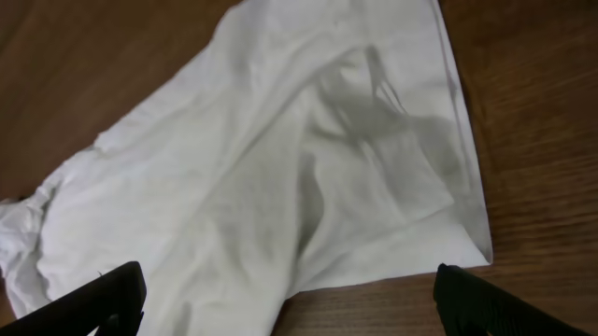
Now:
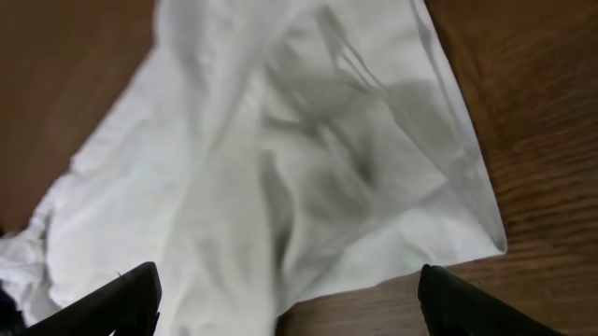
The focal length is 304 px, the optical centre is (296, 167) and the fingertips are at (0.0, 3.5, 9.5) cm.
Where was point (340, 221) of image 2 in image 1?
[364, 222]
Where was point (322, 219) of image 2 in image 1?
[349, 218]
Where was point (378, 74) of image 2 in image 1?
[407, 107]
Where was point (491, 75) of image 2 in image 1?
[491, 117]
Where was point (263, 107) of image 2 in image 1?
[310, 117]
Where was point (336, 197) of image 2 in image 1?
[365, 202]
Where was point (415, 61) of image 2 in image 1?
[440, 103]
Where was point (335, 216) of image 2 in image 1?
[361, 217]
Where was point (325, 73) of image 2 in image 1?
[366, 99]
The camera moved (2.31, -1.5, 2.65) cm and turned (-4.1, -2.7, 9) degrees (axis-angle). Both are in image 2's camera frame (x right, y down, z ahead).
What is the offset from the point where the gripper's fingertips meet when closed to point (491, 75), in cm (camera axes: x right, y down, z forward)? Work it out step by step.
Match in image 1: (491, 117)
Lens distortion: small
Without the rotation = (491, 117) rotated by (4.1, 2.7, -9) degrees = (503, 60)
Disparity in y = 60 - 75 = -15 px
Pixels from centre = 60 - 167 = -107 px
Depth = (focal length × move down - pixels from centre × move ahead) / disparity = (304 × (-1.5) - (-107) × 2.65) / (-15) = (-456 - (-283.55)) / (-15) = -172.45 / (-15) = 11.5 cm
Right of the camera = (x - centre x) × depth / focal length = (491 - 296) × 11.5 / 304 = 7.4 cm
Down from the camera = (y - centre y) × depth / focal length = (75 - 167) × 11.5 / 304 = -3.5 cm
Offset = (right, down, depth) - fingertips = (7.4, -3.5, 11.5) - (0.0, 3.5, 9.5) = (7.4, -7.0, 2.0) cm
Between the fingers? no
